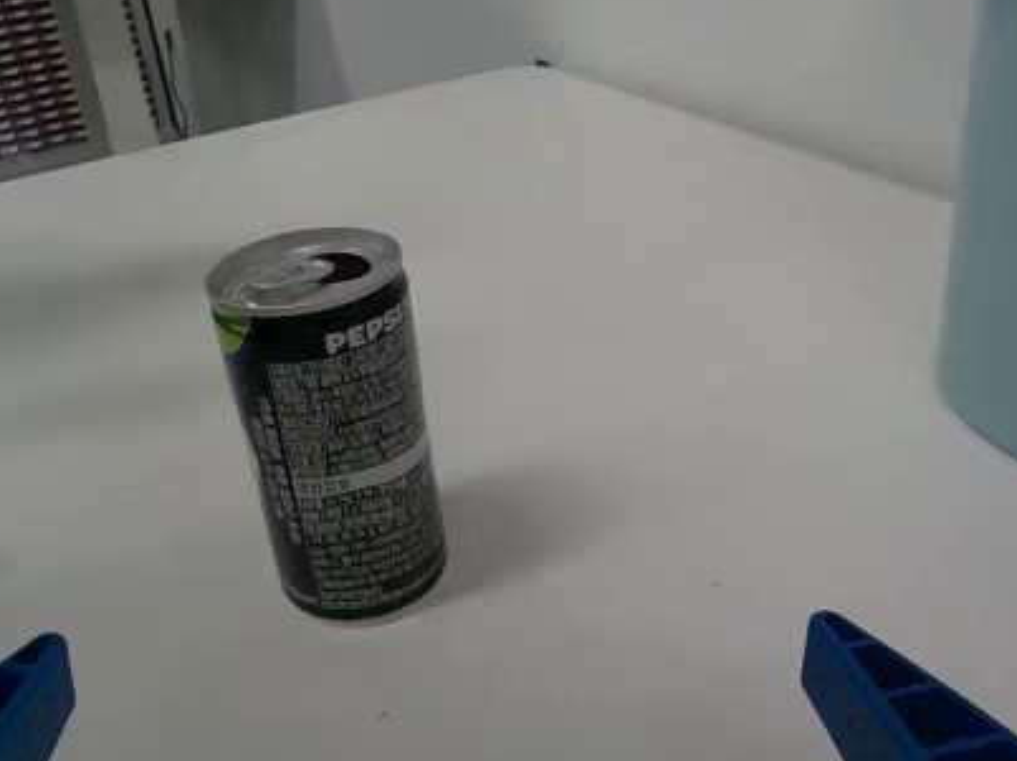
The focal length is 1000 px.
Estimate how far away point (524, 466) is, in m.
0.351
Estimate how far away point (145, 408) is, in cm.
42.1
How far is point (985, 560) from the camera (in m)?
0.282
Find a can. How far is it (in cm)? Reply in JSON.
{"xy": [330, 420], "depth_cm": 25.7}
